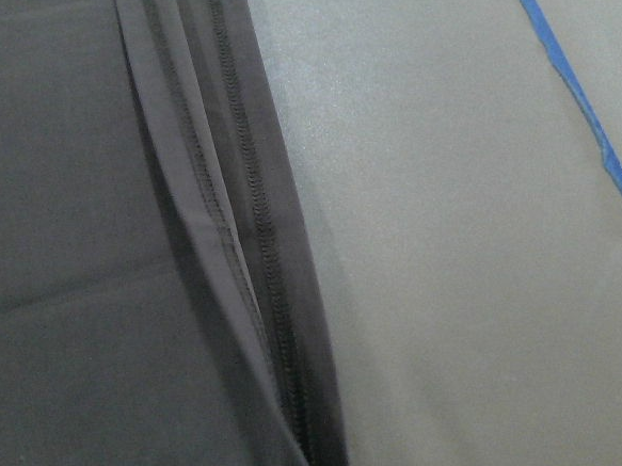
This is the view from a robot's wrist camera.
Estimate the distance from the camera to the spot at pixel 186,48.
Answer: 26 centimetres from the camera.
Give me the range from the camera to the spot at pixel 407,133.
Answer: The spot at pixel 407,133 sits about 25 centimetres away.
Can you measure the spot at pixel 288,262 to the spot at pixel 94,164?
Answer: I get 10 centimetres.
